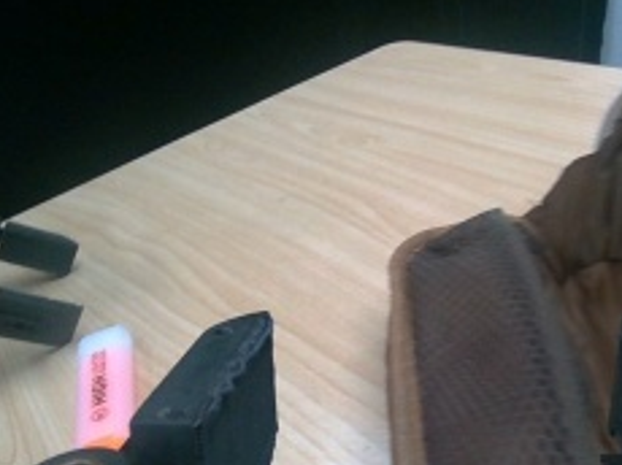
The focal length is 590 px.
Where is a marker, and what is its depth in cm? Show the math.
Position in the image: (106, 404)
Opposite edges: (79, 386), (131, 386)
Size in the image = 131 - 79 = 52 px
True size ≈ 2.4 cm
Distance from the camera = focal length · true size / size in the image = 590 · 2.4 / 52 = 27.2 cm
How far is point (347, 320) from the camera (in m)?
0.290
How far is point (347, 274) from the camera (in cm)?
32.0
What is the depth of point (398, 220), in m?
0.354
